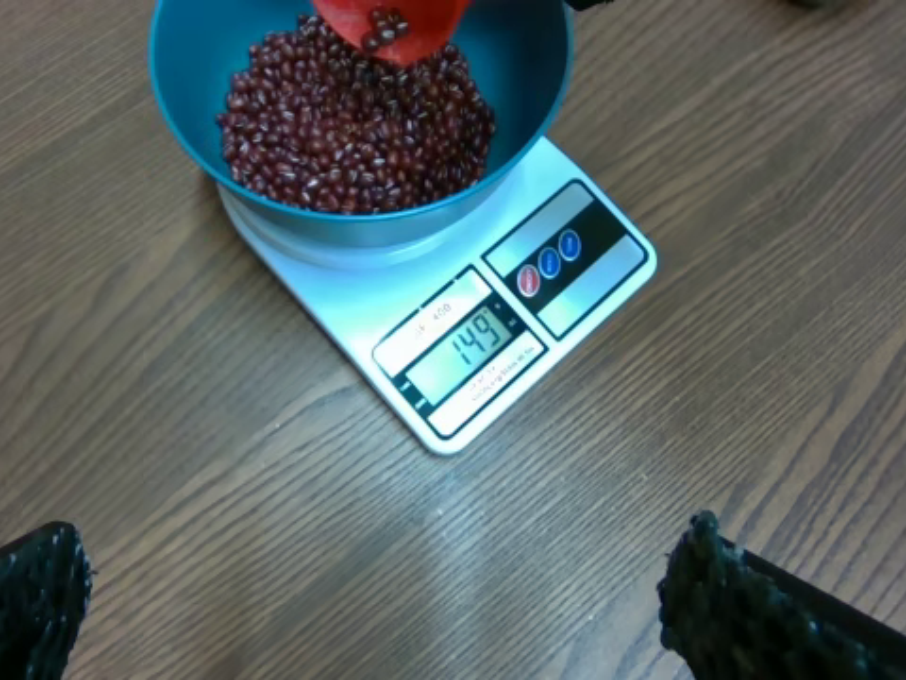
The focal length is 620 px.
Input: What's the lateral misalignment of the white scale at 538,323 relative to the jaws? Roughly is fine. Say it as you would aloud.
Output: Seven centimetres to the right
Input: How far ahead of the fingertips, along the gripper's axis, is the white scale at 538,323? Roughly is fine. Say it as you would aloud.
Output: Twenty centimetres
